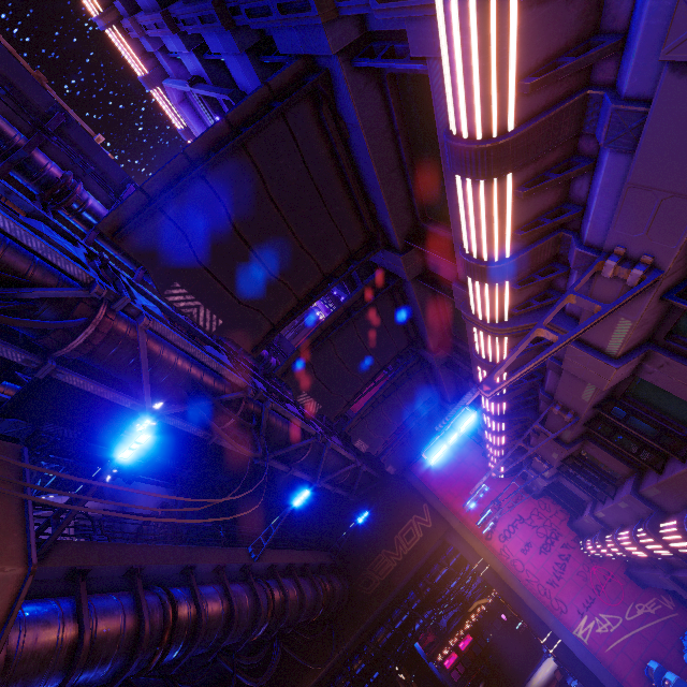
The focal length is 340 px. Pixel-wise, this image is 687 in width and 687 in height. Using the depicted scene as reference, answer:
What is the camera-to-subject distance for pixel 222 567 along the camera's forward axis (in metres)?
11.8

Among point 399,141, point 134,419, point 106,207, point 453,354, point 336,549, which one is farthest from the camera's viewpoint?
point 336,549

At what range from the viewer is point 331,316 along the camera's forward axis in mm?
9203

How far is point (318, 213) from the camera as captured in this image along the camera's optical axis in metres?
7.19

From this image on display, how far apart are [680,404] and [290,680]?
2314cm

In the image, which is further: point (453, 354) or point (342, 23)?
point (453, 354)

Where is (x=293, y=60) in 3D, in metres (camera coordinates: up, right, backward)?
(4.48, -0.79, -5.45)

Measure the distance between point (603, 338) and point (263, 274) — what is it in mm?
6124

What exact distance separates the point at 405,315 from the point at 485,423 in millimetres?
4783

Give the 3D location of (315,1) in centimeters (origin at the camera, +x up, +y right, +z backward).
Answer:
(413, -34, -415)

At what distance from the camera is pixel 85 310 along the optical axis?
6.93 metres

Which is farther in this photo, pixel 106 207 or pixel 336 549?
pixel 336 549

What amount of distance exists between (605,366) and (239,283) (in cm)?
662

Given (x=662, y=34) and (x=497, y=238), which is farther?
(x=497, y=238)

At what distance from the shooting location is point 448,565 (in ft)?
70.6

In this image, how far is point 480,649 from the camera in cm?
5375

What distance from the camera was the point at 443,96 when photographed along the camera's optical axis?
4.16 m

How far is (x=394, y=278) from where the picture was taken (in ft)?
30.7

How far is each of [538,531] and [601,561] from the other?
2.52 m

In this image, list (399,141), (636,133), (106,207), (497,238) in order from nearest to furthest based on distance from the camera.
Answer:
(636,133), (497,238), (399,141), (106,207)

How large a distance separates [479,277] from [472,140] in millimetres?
2137

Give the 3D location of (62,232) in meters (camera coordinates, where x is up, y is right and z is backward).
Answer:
(2.46, -6.21, -7.59)

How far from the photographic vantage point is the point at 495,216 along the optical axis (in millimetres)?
4309
